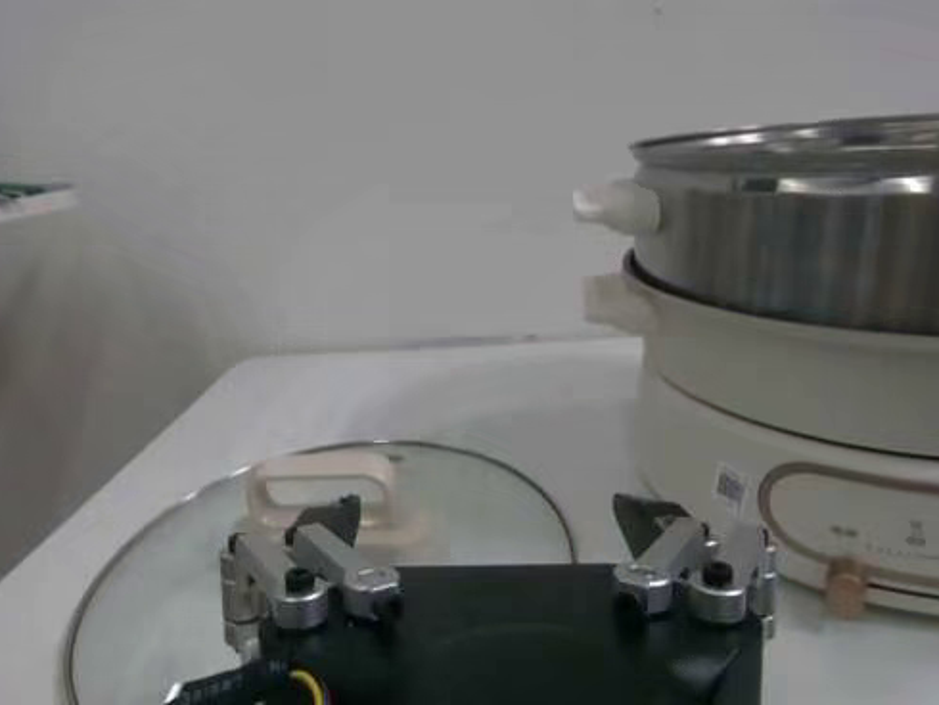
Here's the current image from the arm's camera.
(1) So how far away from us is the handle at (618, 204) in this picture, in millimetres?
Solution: around 347 millimetres
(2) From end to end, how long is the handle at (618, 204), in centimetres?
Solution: around 4.6 centimetres
